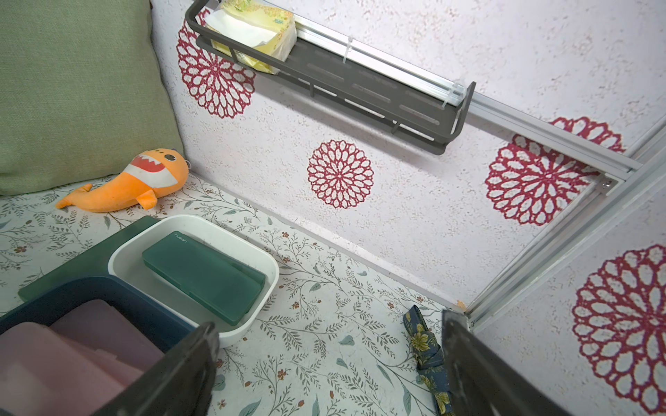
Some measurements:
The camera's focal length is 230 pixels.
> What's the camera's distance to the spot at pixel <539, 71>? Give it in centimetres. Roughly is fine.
about 38 centimetres
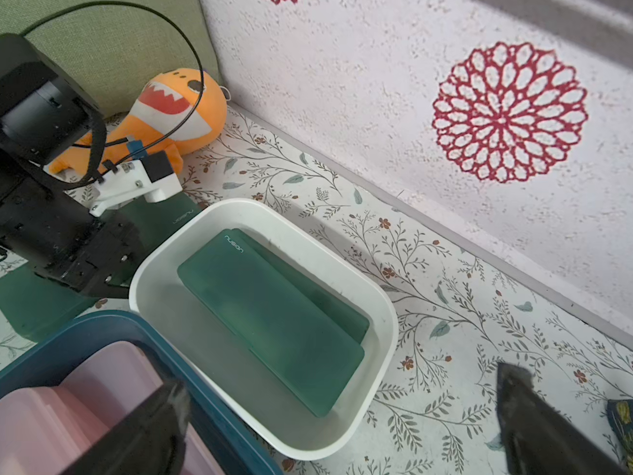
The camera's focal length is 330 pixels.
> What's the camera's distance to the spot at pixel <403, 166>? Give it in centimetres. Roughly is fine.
about 50 centimetres
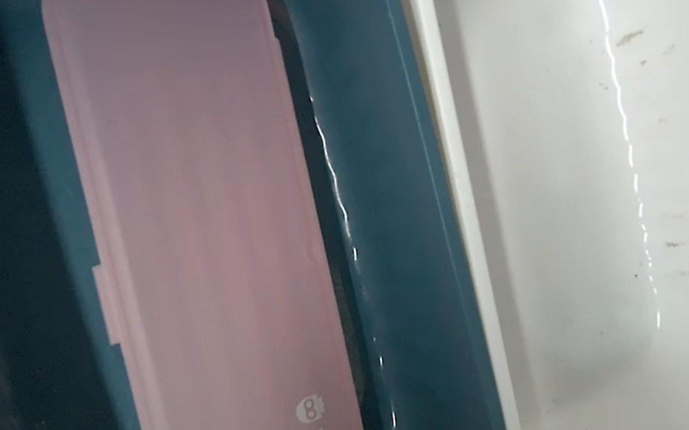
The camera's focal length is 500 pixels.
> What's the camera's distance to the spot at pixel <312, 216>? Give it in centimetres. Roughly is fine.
about 19 centimetres
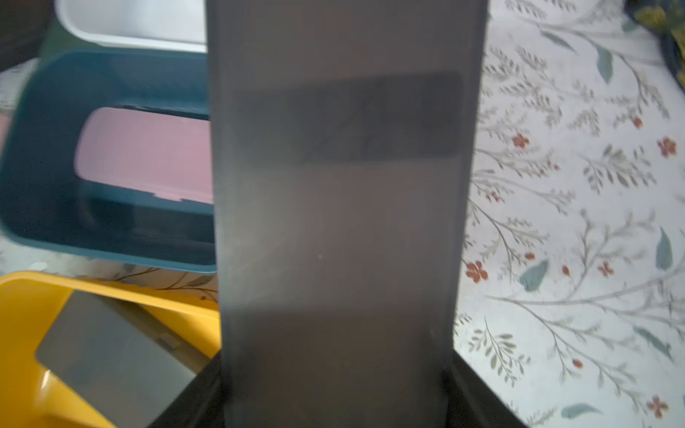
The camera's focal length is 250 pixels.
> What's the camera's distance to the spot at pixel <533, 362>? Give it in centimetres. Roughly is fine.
about 22 centimetres
